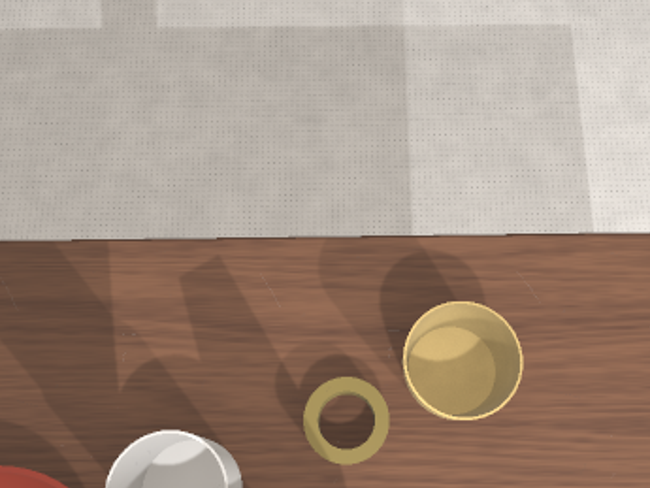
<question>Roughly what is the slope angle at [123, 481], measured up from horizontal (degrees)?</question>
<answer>88</answer>
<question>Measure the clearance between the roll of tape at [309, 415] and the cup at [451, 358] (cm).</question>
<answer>1.5</answer>
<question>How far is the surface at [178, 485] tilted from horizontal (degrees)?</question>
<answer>0</answer>
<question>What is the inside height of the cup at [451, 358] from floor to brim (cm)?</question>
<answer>4.3</answer>
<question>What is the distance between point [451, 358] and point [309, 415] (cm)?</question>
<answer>8.9</answer>
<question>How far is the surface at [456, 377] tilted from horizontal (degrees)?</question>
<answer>0</answer>
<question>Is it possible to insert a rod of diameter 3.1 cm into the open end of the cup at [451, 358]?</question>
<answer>yep</answer>
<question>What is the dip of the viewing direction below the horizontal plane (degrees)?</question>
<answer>72</answer>
